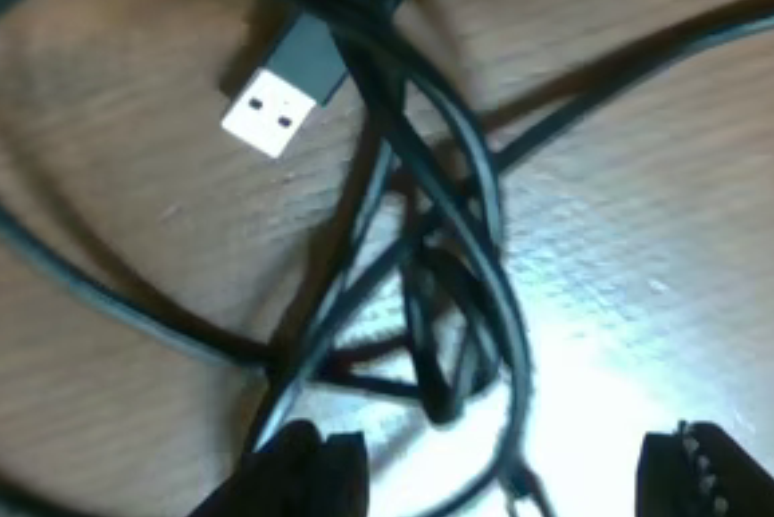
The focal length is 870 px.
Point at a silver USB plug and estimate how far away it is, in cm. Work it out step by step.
Pixel: (279, 111)
Opposite edges: (260, 66), (318, 109)
Apparent size = √((318 − 260)² + (109 − 66)²) = 72 px
Real size ≈ 1.3 cm
Depth = focal length × real size / apparent size = 870 × 1.3 / 72 = 15.7 cm
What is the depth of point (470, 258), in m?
0.15
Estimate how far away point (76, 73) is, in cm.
15.4
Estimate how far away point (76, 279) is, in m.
0.16
